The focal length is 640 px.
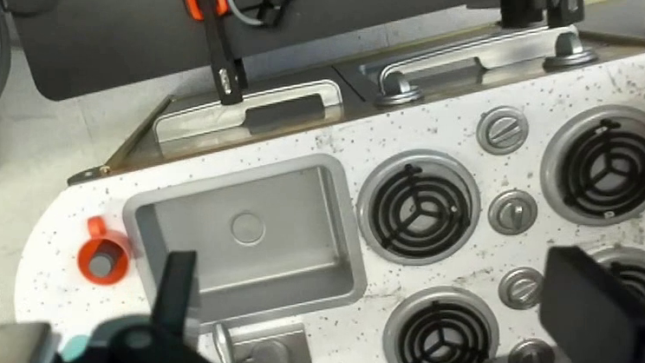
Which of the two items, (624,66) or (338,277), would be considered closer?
(624,66)

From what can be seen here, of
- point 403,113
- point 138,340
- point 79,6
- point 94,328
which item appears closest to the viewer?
point 138,340

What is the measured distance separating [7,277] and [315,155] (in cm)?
91.8

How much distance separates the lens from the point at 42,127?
120.3 centimetres

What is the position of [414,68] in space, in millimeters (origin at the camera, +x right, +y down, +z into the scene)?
(110, -136, 787)

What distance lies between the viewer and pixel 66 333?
0.73m

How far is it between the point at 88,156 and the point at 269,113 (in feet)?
1.91

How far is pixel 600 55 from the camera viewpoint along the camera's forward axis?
0.73 m

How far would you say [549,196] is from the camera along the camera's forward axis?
717 millimetres

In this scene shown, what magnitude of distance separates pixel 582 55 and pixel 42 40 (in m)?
0.54

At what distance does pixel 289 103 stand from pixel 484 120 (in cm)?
24.0

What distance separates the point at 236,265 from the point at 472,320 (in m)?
0.29

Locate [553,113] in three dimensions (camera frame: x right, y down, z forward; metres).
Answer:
(0.240, -0.071, 0.694)

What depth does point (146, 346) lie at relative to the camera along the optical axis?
108 millimetres

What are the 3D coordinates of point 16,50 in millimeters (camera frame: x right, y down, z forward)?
(-571, -244, 1149)

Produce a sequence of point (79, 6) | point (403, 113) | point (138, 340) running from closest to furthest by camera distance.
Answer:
point (138, 340), point (79, 6), point (403, 113)

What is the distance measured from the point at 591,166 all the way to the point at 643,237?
0.369 ft

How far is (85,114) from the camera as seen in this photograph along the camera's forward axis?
1203 millimetres

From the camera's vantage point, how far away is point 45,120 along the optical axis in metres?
1.20

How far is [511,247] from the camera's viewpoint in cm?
73.4

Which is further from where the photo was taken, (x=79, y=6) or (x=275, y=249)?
(x=275, y=249)

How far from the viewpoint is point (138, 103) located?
1.20 meters

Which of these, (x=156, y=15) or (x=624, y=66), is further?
(x=624, y=66)
